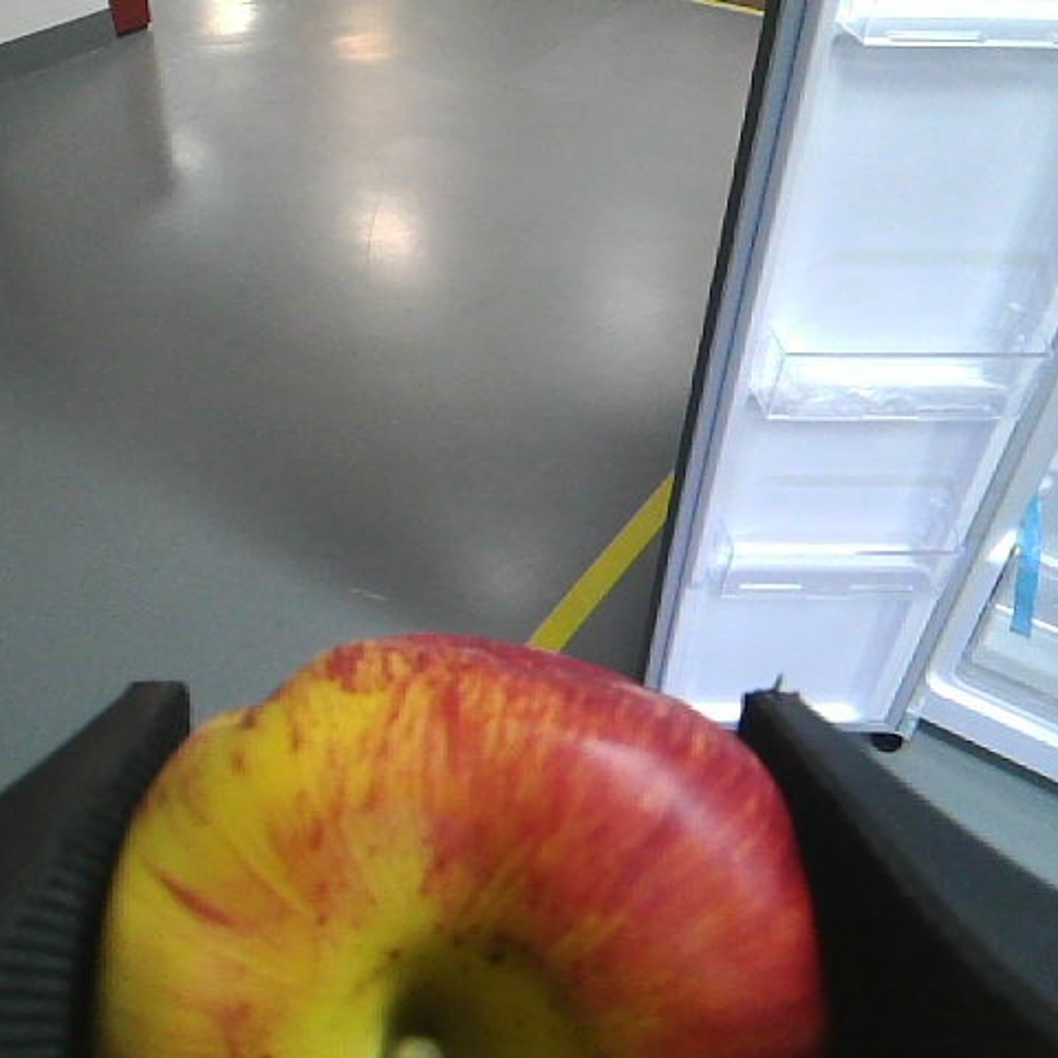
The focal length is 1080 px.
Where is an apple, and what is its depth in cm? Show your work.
Location: (459, 847)
Edges: (124, 846), (794, 846)
Size in pixels = 794 − 124 = 670 px
True size ≈ 5.7 cm
Distance from the camera = focal length × true size ÷ size in pixels = 1080 × 5.7 ÷ 670 = 9.2 cm
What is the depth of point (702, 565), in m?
1.303
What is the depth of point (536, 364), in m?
2.342
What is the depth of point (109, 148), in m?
3.123
